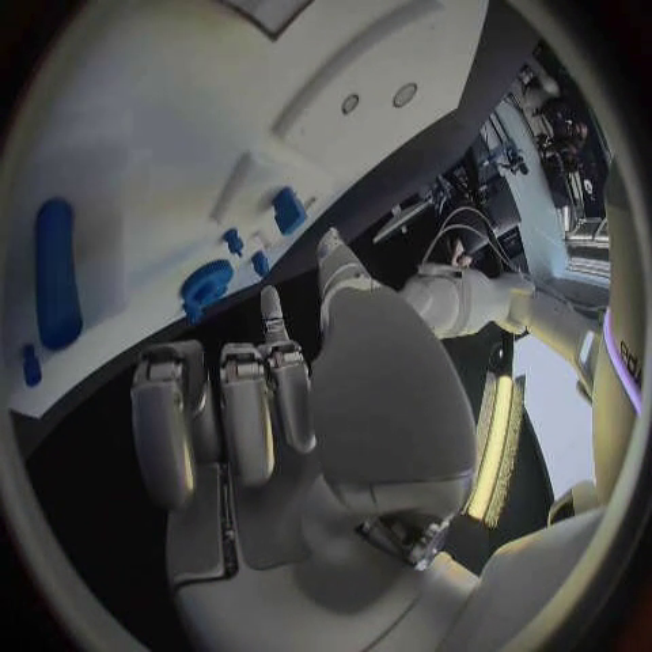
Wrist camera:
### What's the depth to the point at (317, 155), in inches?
4.5 inches

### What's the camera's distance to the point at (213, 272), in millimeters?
161 millimeters

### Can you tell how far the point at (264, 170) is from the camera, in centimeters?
9.7 centimeters

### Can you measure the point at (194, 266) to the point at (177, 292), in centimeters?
3.7 centimeters

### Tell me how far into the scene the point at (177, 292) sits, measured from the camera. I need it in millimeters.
155 millimeters

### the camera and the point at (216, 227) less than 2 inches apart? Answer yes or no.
no

